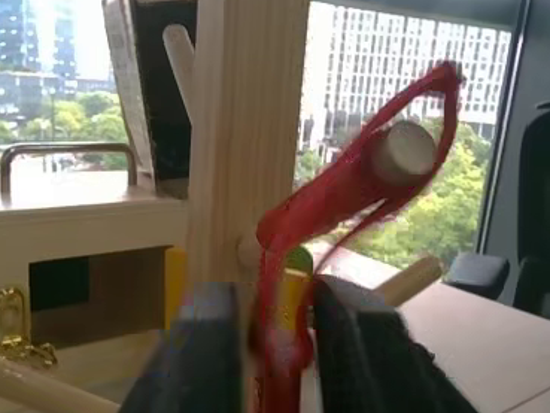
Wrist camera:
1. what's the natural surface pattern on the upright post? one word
grain
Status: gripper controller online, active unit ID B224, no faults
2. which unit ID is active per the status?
B224
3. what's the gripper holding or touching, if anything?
a red strap or cord
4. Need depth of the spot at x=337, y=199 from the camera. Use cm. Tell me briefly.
10 cm.
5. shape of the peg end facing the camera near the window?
round
